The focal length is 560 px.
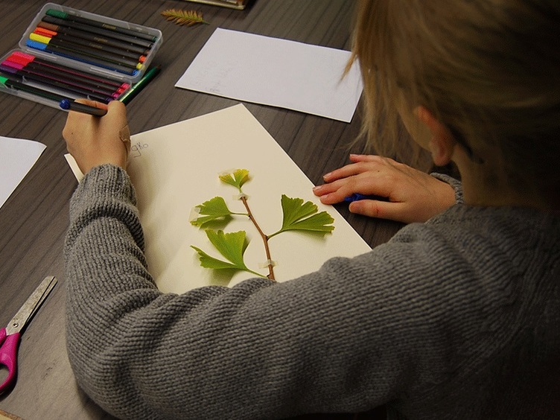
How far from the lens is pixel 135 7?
1.05m

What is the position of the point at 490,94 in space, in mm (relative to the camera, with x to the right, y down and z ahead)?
(154, -85, 419)

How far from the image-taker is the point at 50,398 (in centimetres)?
56

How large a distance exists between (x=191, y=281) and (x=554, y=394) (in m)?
0.38

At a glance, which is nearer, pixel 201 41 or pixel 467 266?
pixel 467 266

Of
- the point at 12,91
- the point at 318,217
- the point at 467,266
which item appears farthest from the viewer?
the point at 12,91

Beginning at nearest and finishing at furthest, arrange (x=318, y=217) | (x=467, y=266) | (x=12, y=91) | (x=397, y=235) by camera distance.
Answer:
(x=467, y=266)
(x=397, y=235)
(x=318, y=217)
(x=12, y=91)

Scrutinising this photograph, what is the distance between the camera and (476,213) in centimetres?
51

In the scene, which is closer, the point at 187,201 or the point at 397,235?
the point at 397,235

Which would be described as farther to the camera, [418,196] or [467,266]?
[418,196]

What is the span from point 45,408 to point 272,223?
334 millimetres

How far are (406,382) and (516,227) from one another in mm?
163

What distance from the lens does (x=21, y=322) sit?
61 centimetres

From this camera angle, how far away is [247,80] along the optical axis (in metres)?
0.91

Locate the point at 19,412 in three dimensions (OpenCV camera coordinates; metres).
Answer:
(-0.26, 0.20, 0.55)

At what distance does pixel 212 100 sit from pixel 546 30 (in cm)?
57

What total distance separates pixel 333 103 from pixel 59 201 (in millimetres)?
433

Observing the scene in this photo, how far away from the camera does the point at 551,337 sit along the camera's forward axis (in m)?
0.47

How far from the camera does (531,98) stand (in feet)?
1.34

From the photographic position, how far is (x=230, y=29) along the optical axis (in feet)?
3.32

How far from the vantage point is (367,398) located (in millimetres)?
507

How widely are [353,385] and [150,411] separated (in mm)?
197

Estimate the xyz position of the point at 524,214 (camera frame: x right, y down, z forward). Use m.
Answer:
(0.21, 0.00, 0.48)
